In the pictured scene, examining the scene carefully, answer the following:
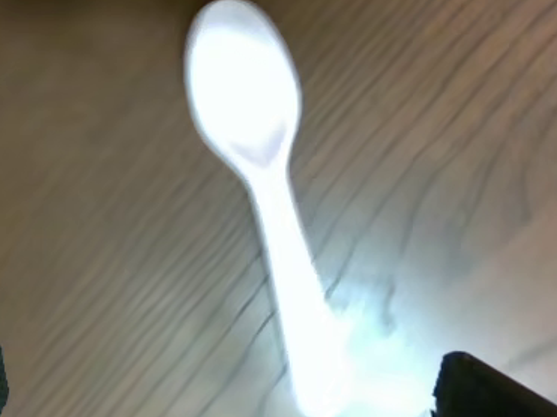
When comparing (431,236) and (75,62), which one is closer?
(75,62)

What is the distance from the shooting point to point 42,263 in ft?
0.562

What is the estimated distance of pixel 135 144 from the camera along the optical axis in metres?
0.162

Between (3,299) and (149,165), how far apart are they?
0.078 meters

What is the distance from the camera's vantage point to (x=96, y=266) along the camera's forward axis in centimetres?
17.4

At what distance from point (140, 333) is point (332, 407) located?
85 mm

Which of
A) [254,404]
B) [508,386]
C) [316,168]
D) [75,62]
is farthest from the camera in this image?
[254,404]

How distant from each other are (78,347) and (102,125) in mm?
89

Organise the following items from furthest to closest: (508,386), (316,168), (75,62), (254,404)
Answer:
1. (254,404)
2. (316,168)
3. (75,62)
4. (508,386)

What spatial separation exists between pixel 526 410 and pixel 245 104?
11.6 centimetres

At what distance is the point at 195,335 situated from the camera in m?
0.188

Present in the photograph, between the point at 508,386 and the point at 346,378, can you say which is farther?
the point at 346,378

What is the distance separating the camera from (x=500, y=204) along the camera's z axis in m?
0.185

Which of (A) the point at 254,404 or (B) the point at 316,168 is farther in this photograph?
(A) the point at 254,404

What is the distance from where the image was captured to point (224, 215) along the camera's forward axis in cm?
17.4

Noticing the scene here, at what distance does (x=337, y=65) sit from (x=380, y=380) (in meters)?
0.126

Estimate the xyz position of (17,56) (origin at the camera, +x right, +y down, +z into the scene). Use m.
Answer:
(-0.085, -0.050, 0.148)

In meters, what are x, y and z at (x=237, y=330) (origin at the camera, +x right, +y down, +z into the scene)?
(-0.016, 0.048, 0.190)

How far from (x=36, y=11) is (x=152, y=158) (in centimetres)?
5.9

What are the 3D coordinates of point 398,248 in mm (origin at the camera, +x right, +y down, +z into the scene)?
(43, 15, 186)

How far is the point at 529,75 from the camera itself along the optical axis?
0.563 feet

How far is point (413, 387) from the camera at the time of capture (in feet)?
0.679

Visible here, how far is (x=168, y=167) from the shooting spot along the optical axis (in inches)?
6.54
